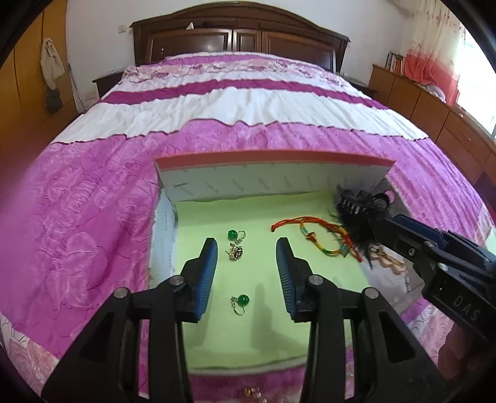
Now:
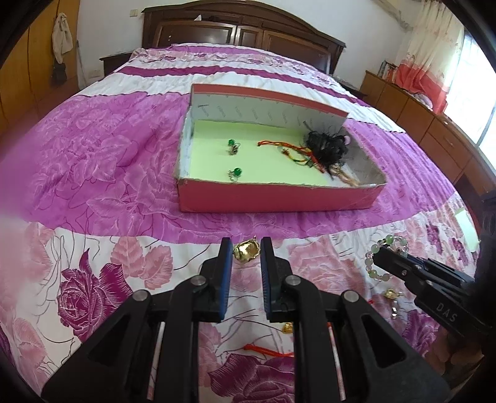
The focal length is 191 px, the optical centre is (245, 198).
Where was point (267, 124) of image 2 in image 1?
[283, 193]
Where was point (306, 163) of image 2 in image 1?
[339, 252]
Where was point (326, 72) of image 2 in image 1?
[333, 70]
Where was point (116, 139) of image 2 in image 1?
[81, 240]
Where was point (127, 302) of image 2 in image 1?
on the gripper
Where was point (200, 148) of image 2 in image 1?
[188, 249]
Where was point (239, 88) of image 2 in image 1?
[234, 151]
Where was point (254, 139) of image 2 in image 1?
[266, 219]
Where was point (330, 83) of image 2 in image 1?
[340, 83]
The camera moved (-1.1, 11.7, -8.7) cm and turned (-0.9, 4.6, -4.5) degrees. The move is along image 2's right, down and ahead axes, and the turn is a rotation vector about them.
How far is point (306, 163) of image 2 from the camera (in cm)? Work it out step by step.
In image 1: (339, 252)
Lens distortion: too large to triangulate
Depth ≈ 28.2 cm
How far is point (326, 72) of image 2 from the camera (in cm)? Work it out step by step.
In image 1: (333, 70)
Lens distortion: too large to triangulate
Depth ≈ 153.0 cm
